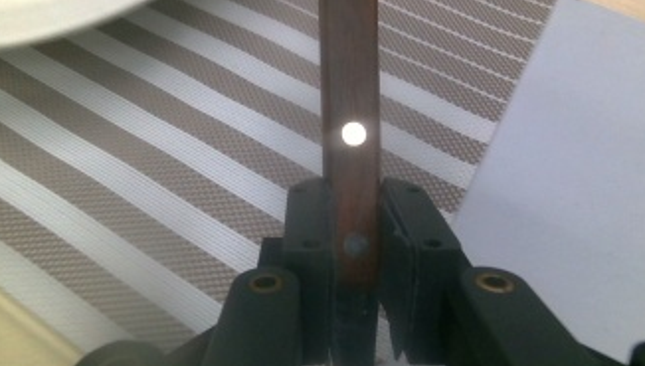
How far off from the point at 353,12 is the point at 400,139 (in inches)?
3.17

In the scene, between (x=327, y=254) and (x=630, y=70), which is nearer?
(x=327, y=254)

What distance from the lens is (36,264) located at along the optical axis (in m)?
0.138

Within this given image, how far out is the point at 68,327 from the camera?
13.0 centimetres

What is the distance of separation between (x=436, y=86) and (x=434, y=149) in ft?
0.100

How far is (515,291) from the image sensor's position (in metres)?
0.065

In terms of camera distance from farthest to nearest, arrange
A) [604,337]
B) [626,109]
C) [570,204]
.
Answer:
1. [626,109]
2. [570,204]
3. [604,337]

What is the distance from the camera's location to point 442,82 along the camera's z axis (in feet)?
0.586

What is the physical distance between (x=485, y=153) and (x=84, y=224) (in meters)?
0.147

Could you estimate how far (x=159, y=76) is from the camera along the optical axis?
0.571ft

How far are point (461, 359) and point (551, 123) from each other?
0.135 m

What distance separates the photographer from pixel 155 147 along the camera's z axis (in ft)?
0.522

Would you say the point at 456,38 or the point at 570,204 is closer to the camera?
the point at 570,204

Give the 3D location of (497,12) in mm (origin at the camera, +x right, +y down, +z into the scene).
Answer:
(80, -78, 198)

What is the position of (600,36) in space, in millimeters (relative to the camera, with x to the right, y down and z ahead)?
(124, -65, 194)

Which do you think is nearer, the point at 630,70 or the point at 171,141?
the point at 171,141

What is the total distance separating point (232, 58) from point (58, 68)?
7.1cm

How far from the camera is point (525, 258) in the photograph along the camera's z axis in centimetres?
14.6

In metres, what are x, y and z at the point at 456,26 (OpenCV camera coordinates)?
(0.059, -0.070, 0.193)

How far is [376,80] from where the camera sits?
0.089m

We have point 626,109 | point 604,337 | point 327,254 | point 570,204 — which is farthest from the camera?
point 626,109

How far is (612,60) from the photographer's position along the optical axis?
18.8 cm

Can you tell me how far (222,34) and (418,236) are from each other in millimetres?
146
